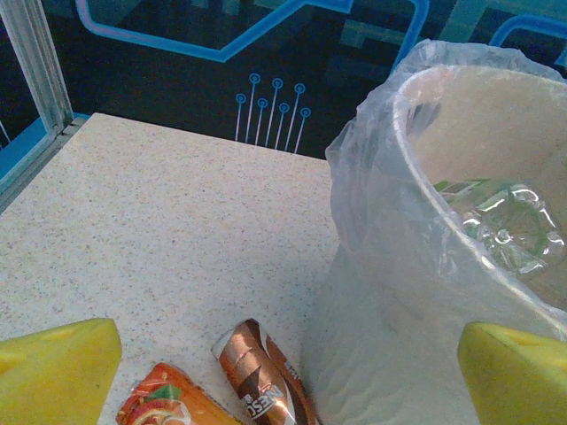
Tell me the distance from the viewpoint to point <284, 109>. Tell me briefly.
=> Maybe 22.8 inches.
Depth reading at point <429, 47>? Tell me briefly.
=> Estimated at 9.8 inches.
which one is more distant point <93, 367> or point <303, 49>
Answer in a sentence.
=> The more distant is point <303, 49>.
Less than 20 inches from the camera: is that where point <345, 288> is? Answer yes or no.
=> Yes
